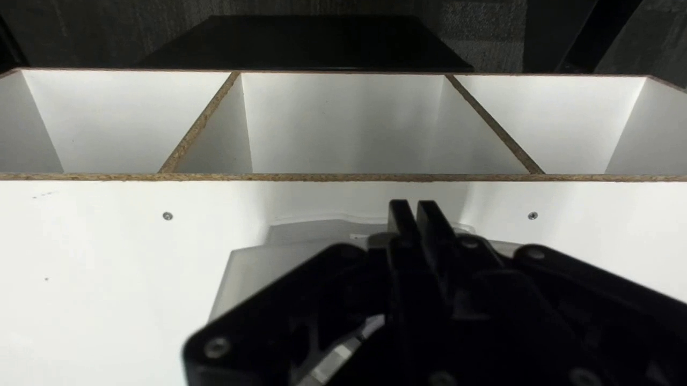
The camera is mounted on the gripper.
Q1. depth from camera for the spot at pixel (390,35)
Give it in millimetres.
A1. About 762 mm from the camera.

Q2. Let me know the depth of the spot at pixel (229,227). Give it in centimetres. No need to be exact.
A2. Maybe 32 cm.

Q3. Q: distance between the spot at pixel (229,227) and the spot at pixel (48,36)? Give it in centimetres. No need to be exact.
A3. I'd say 103 cm.

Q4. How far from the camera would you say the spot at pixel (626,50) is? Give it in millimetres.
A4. Depth: 1023 mm.

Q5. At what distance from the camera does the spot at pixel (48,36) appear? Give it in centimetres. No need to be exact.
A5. Estimated at 99 cm.

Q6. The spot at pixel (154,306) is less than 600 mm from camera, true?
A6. yes

